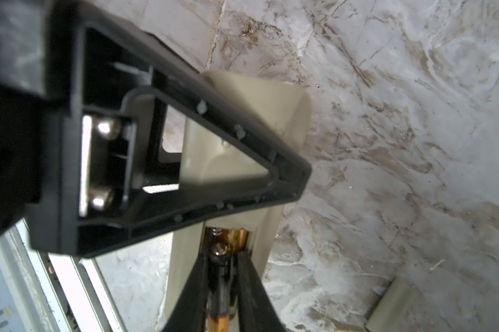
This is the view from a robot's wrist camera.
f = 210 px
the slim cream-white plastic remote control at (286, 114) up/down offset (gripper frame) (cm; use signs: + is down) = -6.3
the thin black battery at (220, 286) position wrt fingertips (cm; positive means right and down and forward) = 0.0, 0.0, -0.9
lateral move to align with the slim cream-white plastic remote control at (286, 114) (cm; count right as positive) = 2.5
